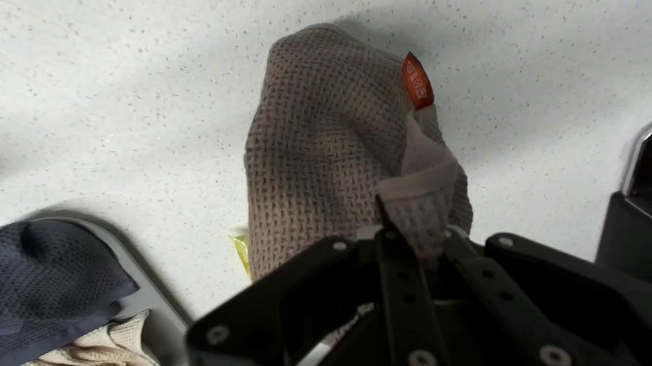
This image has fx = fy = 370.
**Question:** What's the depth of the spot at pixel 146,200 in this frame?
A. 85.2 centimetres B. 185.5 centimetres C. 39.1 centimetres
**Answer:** C

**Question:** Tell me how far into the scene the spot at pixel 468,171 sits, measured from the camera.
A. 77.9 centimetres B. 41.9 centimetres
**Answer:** B

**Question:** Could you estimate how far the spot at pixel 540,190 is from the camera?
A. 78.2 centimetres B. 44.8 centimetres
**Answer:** B

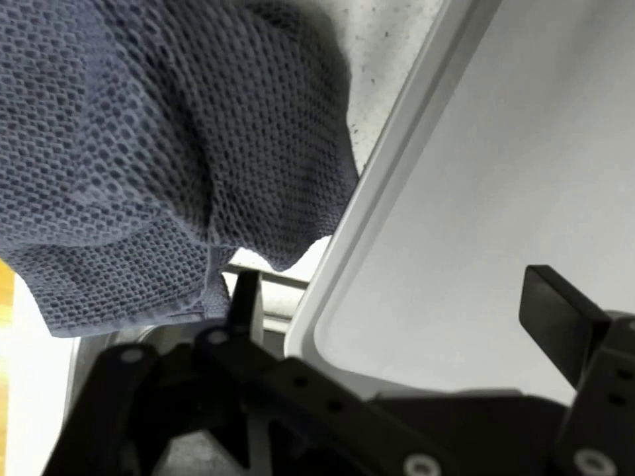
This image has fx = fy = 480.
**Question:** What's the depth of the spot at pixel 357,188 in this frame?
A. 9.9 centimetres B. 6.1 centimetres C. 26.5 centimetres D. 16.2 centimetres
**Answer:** C

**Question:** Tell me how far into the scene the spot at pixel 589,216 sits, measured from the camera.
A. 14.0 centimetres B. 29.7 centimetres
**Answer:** B

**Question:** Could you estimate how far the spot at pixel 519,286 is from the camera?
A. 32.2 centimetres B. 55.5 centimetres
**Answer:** A

